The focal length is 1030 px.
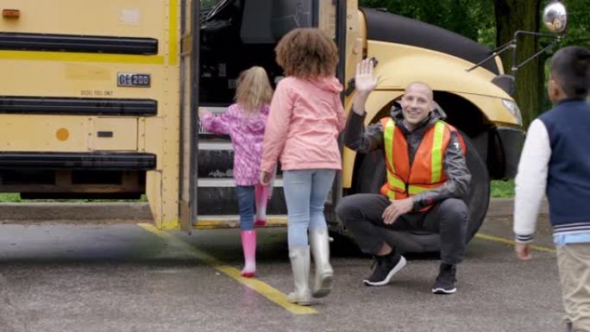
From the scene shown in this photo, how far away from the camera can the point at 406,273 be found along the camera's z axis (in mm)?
6320

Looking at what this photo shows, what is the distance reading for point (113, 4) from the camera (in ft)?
20.0

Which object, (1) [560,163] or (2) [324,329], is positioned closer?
(1) [560,163]

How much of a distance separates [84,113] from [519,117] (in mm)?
2972

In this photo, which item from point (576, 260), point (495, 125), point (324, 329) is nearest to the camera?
point (576, 260)

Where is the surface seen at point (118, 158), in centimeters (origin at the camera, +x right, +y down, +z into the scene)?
(-104, -5, 610)

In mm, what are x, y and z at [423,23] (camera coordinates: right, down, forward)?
(910, -1004, 7289)

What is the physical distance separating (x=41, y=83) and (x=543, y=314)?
308 cm

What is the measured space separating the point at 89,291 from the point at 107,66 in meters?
1.35

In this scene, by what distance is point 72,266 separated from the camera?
6.51m

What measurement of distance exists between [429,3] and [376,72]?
7.07m

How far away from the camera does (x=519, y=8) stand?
45.4ft

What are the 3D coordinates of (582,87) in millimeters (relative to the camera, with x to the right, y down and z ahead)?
(1019, -278, 3660)

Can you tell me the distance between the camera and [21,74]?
5961 mm

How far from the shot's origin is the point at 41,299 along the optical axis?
538 centimetres

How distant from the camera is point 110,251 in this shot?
23.8ft

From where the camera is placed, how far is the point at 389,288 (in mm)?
5840

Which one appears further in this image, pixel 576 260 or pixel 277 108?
pixel 277 108

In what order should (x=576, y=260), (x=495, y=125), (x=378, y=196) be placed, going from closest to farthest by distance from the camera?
(x=576, y=260) < (x=378, y=196) < (x=495, y=125)

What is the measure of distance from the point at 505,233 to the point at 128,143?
3.67m

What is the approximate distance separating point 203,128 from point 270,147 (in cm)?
149

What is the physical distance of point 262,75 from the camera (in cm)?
612

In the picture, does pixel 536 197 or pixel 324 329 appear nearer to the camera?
pixel 536 197
